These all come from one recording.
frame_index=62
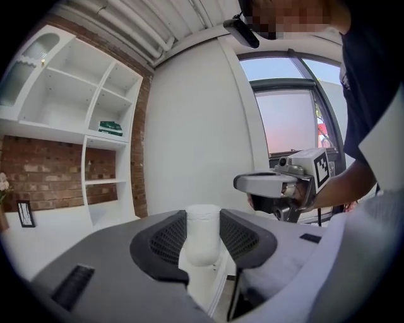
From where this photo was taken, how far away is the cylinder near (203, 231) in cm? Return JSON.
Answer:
{"value_cm": 9.8}
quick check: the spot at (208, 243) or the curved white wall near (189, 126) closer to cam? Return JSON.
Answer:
{"value": "spot at (208, 243)"}
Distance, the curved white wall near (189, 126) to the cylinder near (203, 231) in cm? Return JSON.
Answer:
{"value_cm": 80.8}
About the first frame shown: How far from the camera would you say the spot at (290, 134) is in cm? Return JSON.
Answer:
{"value_cm": 76.8}
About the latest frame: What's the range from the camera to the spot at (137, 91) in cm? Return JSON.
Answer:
{"value_cm": 62.0}
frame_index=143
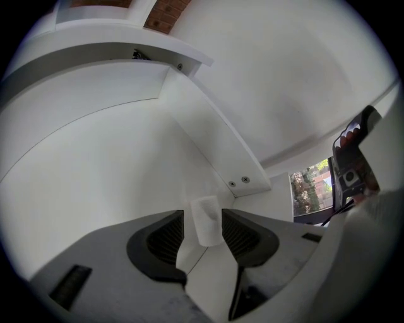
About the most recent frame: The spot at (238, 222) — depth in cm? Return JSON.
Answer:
{"value_cm": 6.6}
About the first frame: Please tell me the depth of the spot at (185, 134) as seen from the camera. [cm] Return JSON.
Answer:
{"value_cm": 80.2}
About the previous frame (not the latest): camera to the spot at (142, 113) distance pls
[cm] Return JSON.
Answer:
{"value_cm": 104.0}
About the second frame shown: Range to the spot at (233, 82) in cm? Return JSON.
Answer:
{"value_cm": 37.1}
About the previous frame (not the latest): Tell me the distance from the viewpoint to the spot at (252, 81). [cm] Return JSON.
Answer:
{"value_cm": 83.0}
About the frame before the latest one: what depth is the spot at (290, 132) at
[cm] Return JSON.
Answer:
{"value_cm": 76.8}
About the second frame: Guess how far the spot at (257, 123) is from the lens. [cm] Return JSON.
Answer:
{"value_cm": 40.3}
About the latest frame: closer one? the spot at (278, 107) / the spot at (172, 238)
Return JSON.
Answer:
{"value": "spot at (172, 238)"}
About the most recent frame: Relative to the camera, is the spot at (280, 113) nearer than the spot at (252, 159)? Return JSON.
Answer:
{"value": false}
